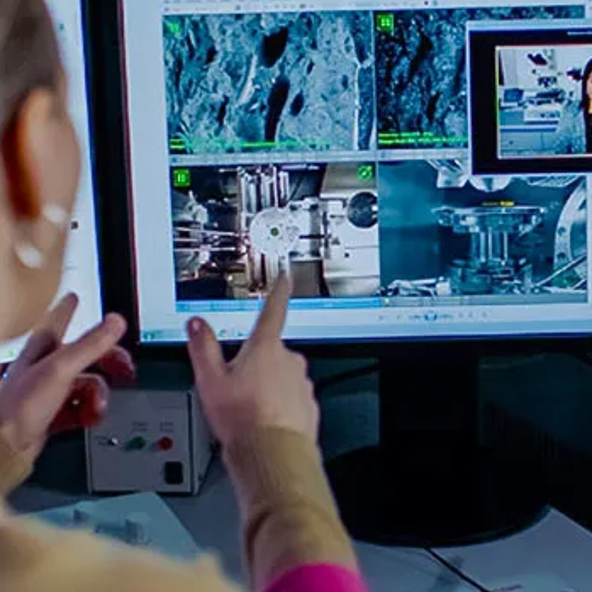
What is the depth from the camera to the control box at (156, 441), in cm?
122.5
